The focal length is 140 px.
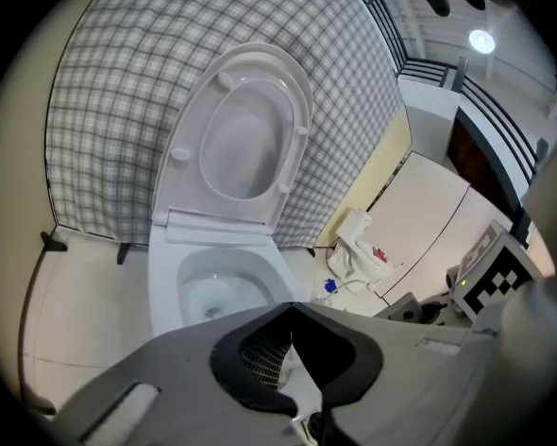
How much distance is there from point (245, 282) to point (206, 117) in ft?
1.557

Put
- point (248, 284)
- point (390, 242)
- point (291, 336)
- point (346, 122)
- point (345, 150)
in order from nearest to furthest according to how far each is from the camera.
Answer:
point (291, 336), point (248, 284), point (346, 122), point (345, 150), point (390, 242)

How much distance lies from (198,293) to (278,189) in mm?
400

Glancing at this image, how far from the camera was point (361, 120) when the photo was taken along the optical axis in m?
0.756

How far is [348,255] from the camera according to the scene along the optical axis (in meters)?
1.302

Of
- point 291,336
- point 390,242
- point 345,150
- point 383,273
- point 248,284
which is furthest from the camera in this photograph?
point 390,242

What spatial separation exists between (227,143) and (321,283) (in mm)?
1179

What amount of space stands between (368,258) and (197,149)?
4.300 feet

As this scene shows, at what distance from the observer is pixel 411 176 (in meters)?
1.313

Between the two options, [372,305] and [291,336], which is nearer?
[291,336]

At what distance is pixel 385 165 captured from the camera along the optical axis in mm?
1229

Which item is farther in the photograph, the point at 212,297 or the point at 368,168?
the point at 368,168

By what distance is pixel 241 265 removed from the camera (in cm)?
42.6

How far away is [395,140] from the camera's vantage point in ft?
3.471

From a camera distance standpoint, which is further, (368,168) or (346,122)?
(368,168)

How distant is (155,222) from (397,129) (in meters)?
1.842

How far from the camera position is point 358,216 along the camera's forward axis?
1176 millimetres

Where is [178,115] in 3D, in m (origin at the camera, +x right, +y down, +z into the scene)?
(-0.205, -0.221, 0.221)

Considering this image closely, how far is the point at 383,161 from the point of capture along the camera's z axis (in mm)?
1168

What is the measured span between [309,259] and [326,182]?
75.2 centimetres

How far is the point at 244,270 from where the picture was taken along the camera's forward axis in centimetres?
44.1

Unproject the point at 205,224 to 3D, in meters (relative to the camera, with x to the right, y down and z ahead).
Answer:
(-0.192, 0.003, 0.353)

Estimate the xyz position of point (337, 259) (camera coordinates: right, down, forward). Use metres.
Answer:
(0.613, 0.378, 1.387)
